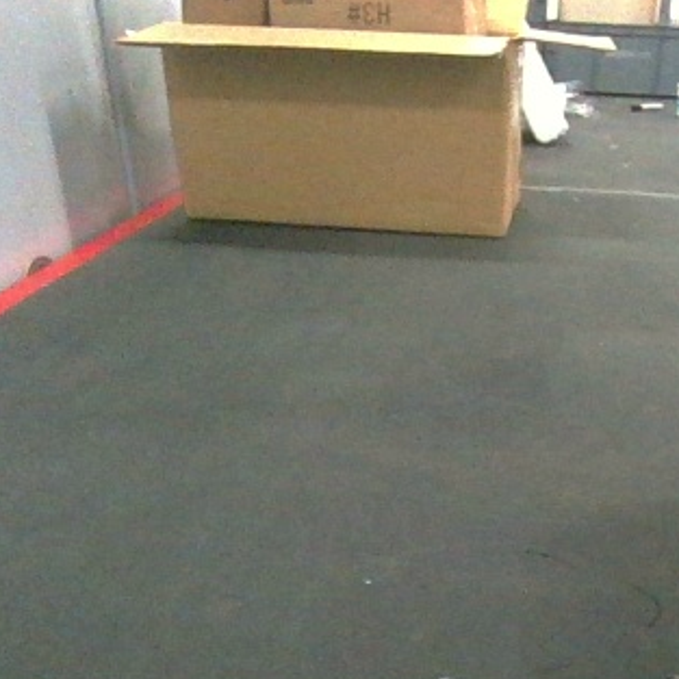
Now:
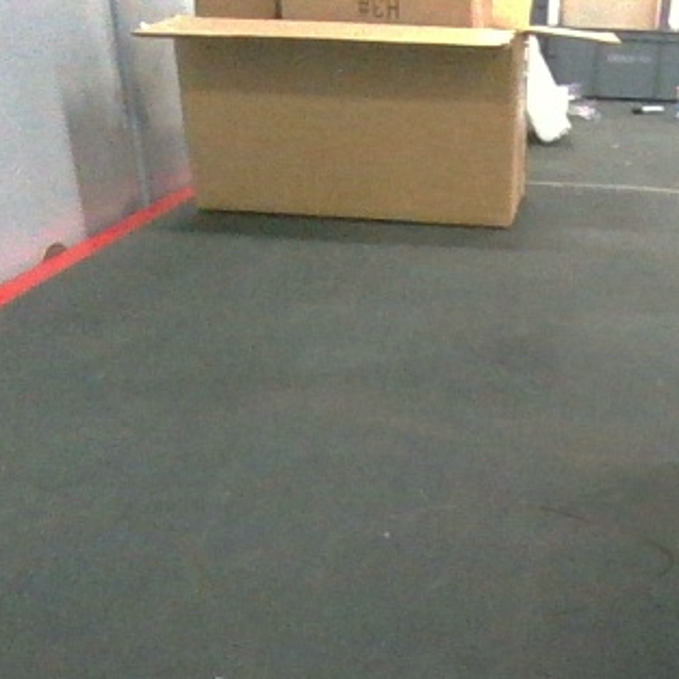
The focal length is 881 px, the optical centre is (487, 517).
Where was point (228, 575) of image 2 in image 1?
[203, 628]
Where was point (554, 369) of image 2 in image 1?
[544, 395]
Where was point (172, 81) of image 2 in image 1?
[159, 89]
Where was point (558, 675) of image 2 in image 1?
out of view
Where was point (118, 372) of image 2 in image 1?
[98, 398]
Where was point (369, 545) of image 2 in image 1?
[349, 593]
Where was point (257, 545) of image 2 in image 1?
[233, 593]
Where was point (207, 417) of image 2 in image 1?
[187, 449]
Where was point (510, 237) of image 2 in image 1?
[504, 247]
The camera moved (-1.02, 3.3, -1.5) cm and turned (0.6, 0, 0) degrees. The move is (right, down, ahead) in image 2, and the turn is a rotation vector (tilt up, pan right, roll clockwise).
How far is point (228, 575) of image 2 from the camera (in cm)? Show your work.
Same point in image 1: (203, 628)
Lens distortion: small
With the camera's turn undone = (203, 628) rotated by (-0.6, 0, 0) degrees = (203, 637)
Parallax in y = 637 - 575 = 62 px
Pixels from centre = 637 - 517 = 120 px
Depth = (focal length * move down - pixels from centre * move ahead) / parallax = (881 * 3.3 - 120 * (-1.5)) / 62 = (2907.3 - (-180)) / 62 = 3087.3 / 62 = 49.8 cm
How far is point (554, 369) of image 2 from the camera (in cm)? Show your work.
Same point in image 1: (544, 395)
Lens distortion: small
With the camera's turn undone = (544, 395) rotated by (-0.6, 0, 0) degrees = (544, 404)
Parallax in y = 404 - 369 = 35 px
Pixels from centre = 404 - 517 = -113 px
Depth = (focal length * move down - pixels from centre * move ahead) / parallax = (881 * 3.3 - (-113) * (-1.5)) / 35 = (2907.3 - 169.5) / 35 = 2737.8 / 35 = 78.2 cm
